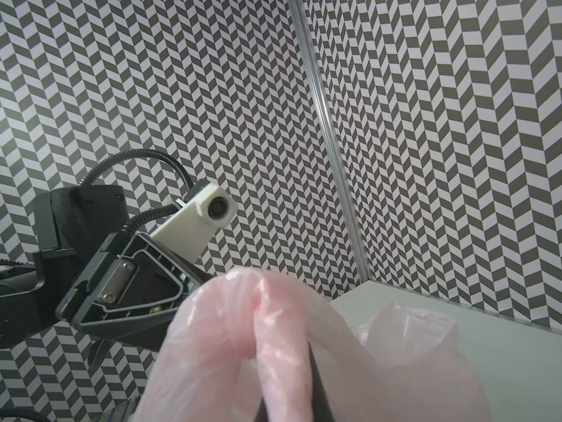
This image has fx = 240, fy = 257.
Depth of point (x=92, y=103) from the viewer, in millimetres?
around 559 millimetres
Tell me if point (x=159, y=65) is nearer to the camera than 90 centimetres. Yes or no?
yes
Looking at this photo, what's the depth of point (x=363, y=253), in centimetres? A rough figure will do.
around 79 centimetres
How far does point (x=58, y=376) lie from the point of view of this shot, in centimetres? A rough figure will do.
around 51 centimetres
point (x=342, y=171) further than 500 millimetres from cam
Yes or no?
yes
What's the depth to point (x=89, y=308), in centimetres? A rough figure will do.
around 15 centimetres
